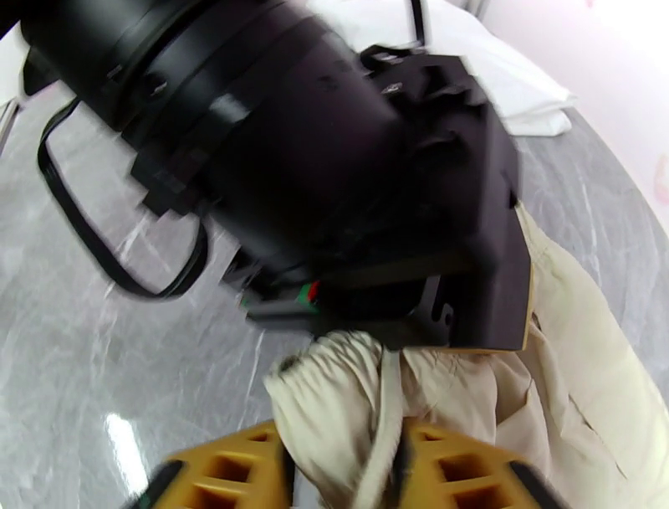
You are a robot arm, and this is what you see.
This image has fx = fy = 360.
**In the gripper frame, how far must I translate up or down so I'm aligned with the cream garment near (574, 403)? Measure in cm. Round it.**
You'd move 7 cm down.

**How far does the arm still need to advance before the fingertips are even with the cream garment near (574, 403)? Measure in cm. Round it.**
Close to 4 cm.

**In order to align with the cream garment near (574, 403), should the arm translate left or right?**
Right, as far as I can tell.

